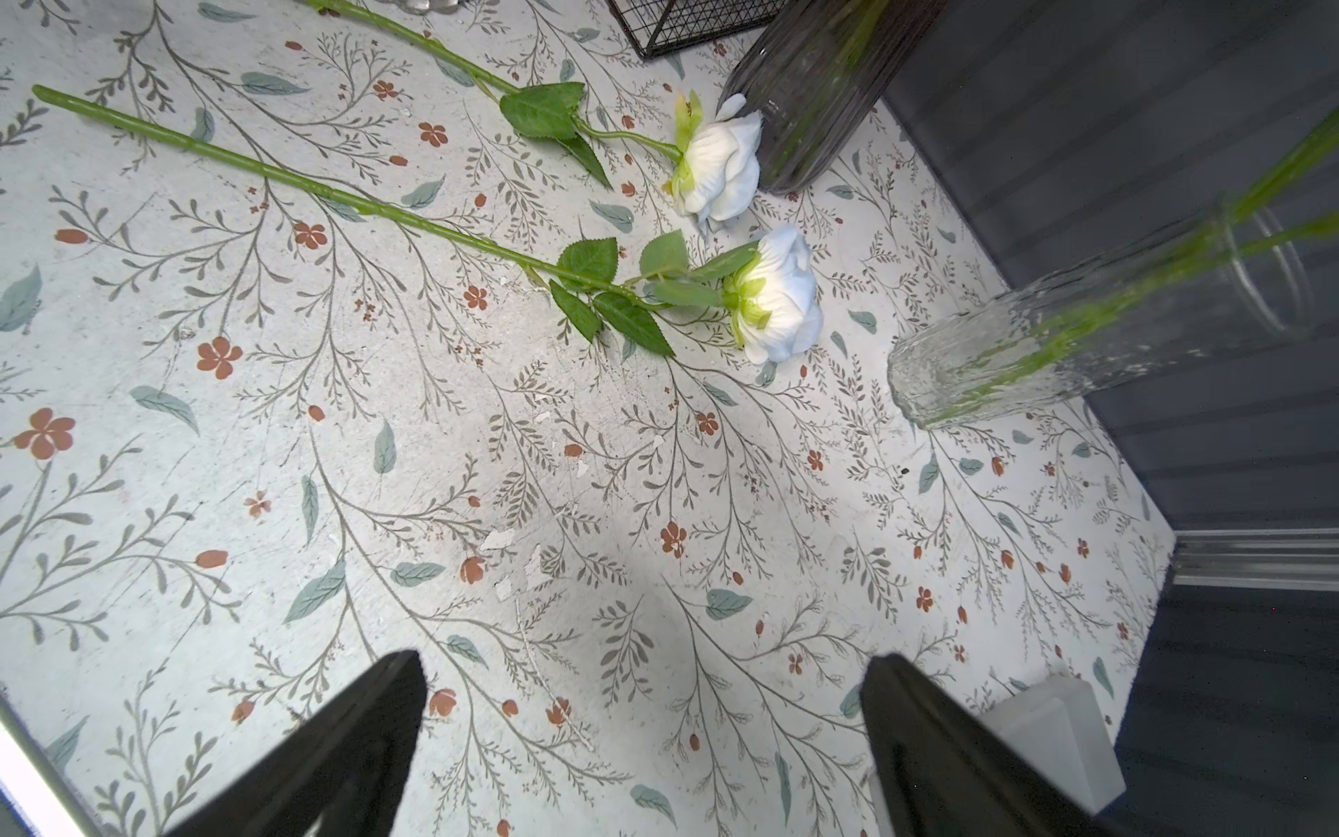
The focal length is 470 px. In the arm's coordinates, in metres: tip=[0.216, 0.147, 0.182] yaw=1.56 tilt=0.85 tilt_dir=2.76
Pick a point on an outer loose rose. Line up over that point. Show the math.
Outer loose rose: at (778, 293)
Where the gripper would land: (527, 611)
Gap right in the picture ~ 0.135 m
Gap up in the picture ~ 0.177 m
Picture right, in the arm's axes = (cos(yaw), sin(yaw)) = (cos(1.56), sin(1.56)) = (0.011, 1.000)
Picture up, in the arm's axes = (-sin(yaw), cos(yaw)) = (-1.000, 0.011)
Move = gap right * picture right + gap up * picture up = 0.135 * (0.011, 1.000) + 0.177 * (-1.000, 0.011) = (-0.176, 0.137) m
New position = tip + move = (0.216, 0.147) + (-0.176, 0.137) = (0.040, 0.284) m
Distance to move = sqrt((-0.176)**2 + 0.137**2) = 0.223 m
Already lined up (within 0.02 m)? 0.223 >= 0.02, so no
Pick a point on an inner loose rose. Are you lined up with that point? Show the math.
Inner loose rose: at (720, 166)
Where the gripper would land: (527, 611)
Gap right in the picture ~ 0.091 m
Gap up in the picture ~ 0.250 m
Picture right, in the arm's axes = (cos(yaw), sin(yaw)) = (cos(1.56), sin(1.56)) = (0.011, 1.000)
Picture up, in the arm's axes = (-sin(yaw), cos(yaw)) = (-1.000, 0.011)
Move = gap right * picture right + gap up * picture up = 0.091 * (0.011, 1.000) + 0.250 * (-1.000, 0.011) = (-0.249, 0.094) m
New position = tip + move = (0.216, 0.147) + (-0.249, 0.094) = (-0.033, 0.241) m
Distance to move = sqrt((-0.249)**2 + 0.094**2) = 0.266 m
Lined up (within 0.02 m)? 0.266 >= 0.02, so no
